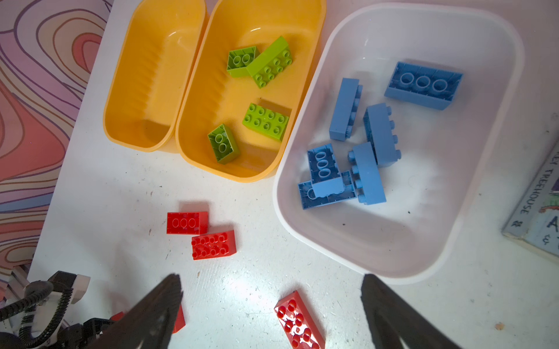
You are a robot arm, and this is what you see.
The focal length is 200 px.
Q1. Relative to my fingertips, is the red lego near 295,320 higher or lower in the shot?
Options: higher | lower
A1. lower

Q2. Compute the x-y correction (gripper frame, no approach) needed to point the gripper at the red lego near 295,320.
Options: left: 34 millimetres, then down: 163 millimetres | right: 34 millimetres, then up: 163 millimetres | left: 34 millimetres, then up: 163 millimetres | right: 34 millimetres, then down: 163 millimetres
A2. right: 34 millimetres, then down: 163 millimetres

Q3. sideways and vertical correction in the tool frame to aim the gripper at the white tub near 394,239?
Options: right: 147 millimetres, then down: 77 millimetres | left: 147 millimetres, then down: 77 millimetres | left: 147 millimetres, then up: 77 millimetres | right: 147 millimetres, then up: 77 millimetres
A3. right: 147 millimetres, then down: 77 millimetres

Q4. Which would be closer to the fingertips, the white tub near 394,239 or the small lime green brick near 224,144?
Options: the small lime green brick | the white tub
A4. the white tub

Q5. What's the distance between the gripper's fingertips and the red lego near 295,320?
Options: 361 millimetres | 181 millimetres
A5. 181 millimetres

